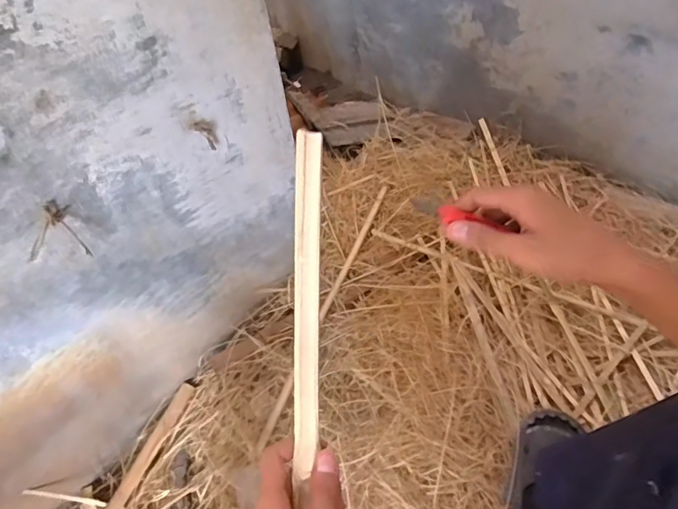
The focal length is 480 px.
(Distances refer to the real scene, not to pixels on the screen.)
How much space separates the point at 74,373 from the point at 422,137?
1007mm

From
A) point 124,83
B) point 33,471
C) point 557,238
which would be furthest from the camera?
point 33,471

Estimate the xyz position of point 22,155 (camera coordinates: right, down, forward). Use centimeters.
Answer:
(-38.0, -11.9, 57.5)

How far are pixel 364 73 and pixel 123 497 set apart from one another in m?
1.395

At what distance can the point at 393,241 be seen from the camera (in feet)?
3.821

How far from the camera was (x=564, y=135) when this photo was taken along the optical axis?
1.252 metres

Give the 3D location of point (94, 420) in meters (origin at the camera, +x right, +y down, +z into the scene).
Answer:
(-0.454, 0.309, 0.892)

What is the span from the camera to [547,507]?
0.618 metres

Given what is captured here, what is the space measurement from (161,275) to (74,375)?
0.687 feet

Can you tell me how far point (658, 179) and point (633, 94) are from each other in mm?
221

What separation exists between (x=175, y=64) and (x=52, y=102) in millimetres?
169

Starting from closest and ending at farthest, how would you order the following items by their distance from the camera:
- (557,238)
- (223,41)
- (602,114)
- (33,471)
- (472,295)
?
(557,238) → (223,41) → (33,471) → (472,295) → (602,114)

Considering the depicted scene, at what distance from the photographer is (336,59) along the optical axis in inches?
65.51

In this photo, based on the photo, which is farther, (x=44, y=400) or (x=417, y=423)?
(x=417, y=423)

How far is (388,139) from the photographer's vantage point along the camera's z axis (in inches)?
51.13

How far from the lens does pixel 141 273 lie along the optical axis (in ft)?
2.646

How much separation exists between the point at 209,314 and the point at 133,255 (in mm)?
258

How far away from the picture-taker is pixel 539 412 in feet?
2.749

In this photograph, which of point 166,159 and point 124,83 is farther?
point 166,159

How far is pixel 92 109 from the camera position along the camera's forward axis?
613 millimetres

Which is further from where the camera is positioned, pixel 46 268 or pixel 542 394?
pixel 542 394

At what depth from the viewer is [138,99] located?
2.141 feet

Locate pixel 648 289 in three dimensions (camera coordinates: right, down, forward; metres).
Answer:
(0.230, 0.026, 0.356)
